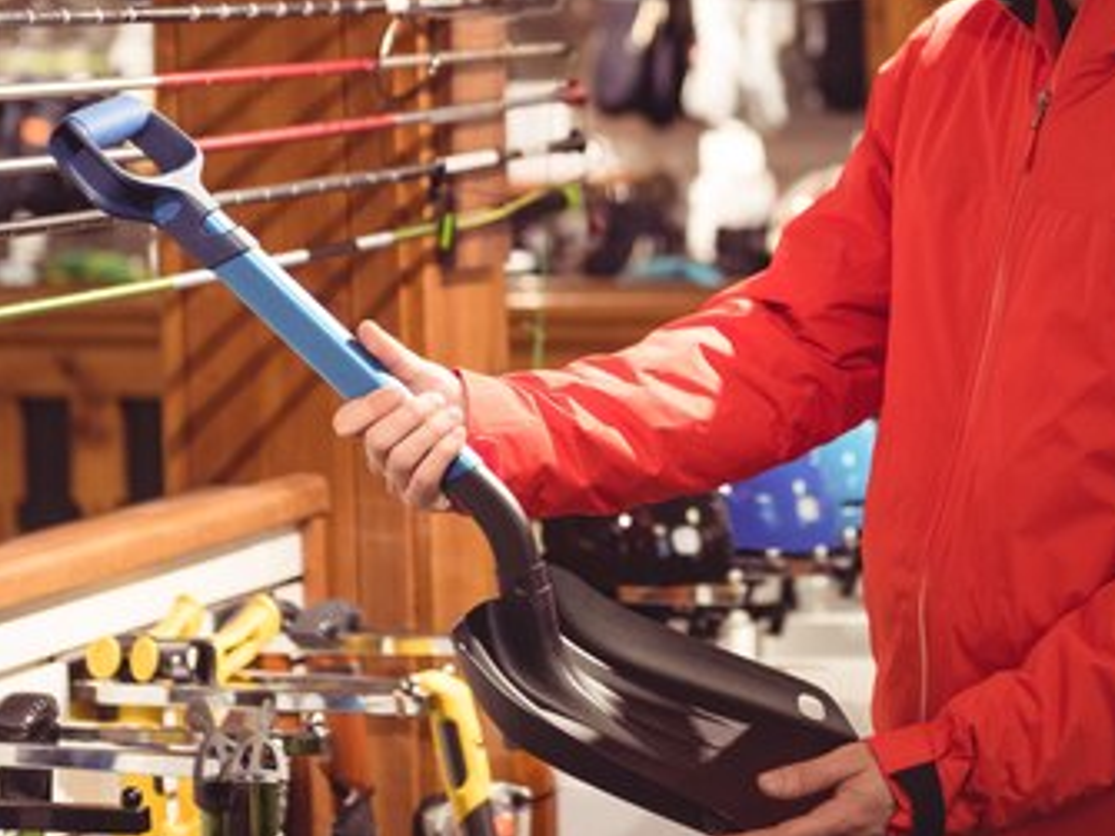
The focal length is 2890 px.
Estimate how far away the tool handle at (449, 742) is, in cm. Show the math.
Endpoints: (434, 669), (480, 808)
Actual span ≈ 13.5 cm
Span in pixels = sqrt((480 - 434)^2 + (808 - 669)^2) = 146 px
Depth = focal length * actual span / span in pixels = 2890 * 13.5 / 146 = 267.2 cm
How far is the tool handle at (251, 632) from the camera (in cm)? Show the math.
Endpoints: (215, 677), (282, 612)
Actual span ≈ 9.7 cm
Span in pixels = sqrt((282 - 215)^2 + (677 - 612)^2) = 93 px
Depth = focal length * actual span / span in pixels = 2890 * 9.7 / 93 = 301.4 cm
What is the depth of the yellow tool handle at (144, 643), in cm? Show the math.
Endpoints: (88, 677), (211, 612)
Actual span ≈ 14.2 cm
Span in pixels = sqrt((211 - 88)^2 + (677 - 612)^2) = 139 px
Depth = focal length * actual span / span in pixels = 2890 * 14.2 / 139 = 295.2 cm
